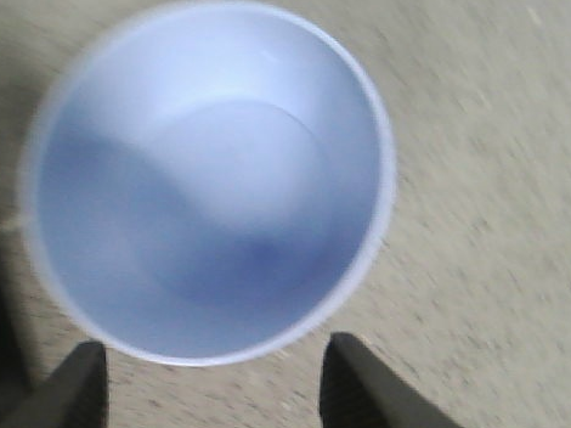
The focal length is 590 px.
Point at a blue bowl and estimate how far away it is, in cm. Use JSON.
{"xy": [209, 176], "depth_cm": 30.2}
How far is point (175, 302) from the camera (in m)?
0.285
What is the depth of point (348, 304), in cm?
28.7
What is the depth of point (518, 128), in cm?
28.4
